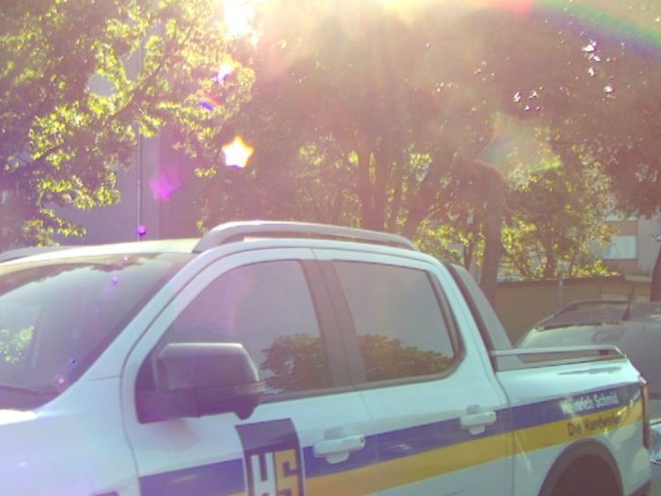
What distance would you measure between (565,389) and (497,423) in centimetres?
61

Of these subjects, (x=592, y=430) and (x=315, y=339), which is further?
(x=592, y=430)

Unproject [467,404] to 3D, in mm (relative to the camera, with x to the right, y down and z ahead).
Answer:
(467, 544, 3649)

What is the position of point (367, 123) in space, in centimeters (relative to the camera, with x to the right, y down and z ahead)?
(71, -276, 2359)

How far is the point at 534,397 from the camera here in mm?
4090

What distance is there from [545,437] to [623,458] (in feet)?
2.77

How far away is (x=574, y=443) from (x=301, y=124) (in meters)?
18.6

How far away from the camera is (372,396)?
3.18m

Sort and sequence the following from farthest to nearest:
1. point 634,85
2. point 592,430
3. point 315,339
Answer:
point 634,85
point 592,430
point 315,339

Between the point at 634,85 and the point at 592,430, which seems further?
the point at 634,85

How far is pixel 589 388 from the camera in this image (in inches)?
177

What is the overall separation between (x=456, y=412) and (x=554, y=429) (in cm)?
73

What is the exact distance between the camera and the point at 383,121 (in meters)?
20.7

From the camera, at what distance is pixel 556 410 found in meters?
4.21

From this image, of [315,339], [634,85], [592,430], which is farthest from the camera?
[634,85]

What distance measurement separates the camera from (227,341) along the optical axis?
2447 millimetres

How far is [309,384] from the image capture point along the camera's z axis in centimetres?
303

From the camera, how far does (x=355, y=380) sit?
126 inches

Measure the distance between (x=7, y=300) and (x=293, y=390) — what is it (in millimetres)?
904

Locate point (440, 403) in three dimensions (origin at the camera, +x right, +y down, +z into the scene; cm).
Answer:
(36, 52, 349)

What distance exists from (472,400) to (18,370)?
5.92 feet

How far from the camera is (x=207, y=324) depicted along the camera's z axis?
2.57 m
